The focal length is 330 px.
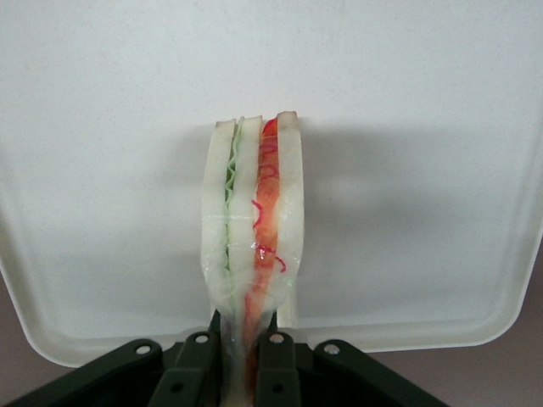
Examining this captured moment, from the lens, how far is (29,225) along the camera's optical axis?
0.734 ft

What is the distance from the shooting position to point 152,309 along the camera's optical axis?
25.3cm

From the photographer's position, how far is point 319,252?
0.785 ft

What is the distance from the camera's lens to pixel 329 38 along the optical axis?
189 millimetres

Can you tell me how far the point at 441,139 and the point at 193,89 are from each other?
16.0cm

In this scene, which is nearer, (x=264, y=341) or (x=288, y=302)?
(x=264, y=341)

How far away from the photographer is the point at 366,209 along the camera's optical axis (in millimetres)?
228

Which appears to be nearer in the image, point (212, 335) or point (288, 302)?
point (212, 335)

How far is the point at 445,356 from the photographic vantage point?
0.281 meters

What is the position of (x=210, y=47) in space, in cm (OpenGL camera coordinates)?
(-3.6, 9.2, -18.9)

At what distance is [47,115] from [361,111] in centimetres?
19.2

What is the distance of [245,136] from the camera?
0.162m

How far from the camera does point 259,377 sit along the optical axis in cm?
9.0

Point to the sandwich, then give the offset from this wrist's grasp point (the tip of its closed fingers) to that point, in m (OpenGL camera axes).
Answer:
(252, 247), offset (0.004, 0.037, 0.031)

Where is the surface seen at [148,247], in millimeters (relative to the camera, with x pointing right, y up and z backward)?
(-89, -28, -234)

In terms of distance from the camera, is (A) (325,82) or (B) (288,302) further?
(A) (325,82)

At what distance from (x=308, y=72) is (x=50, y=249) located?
8.38 inches

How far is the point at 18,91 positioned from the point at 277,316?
19.8cm
